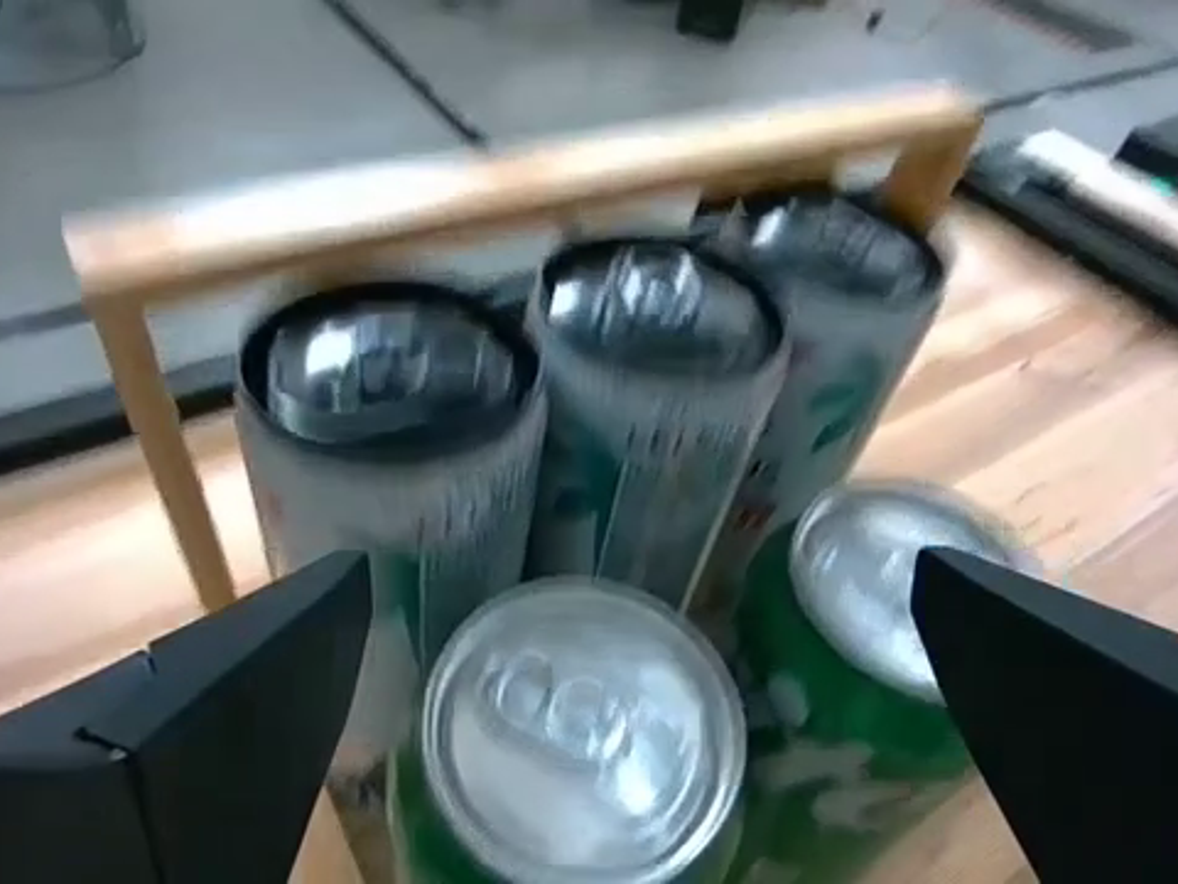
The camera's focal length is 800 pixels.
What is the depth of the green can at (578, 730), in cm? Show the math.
Actual span: about 5.5 cm
Opposite edges: (415, 730), (744, 730)
Apparent span = 744 - 415 = 329 px
Depth = focal length * actual span / apparent span = 800 * 5.5 / 329 = 13.4 cm
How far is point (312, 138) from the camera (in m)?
2.23
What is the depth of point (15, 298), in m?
1.64
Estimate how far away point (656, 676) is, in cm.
13.8
